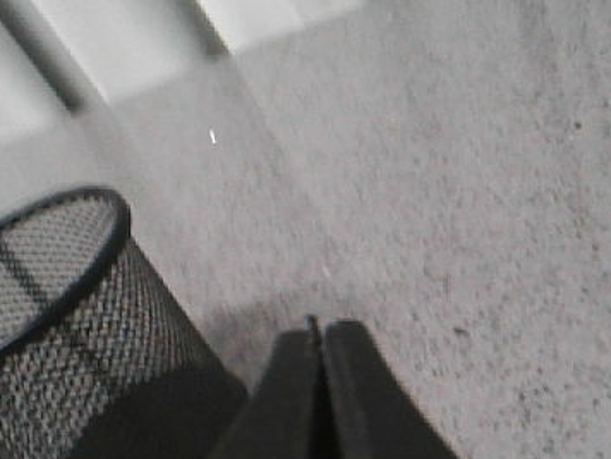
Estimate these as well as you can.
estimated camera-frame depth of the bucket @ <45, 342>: 244mm.
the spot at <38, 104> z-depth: 715mm.
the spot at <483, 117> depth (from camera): 403mm.
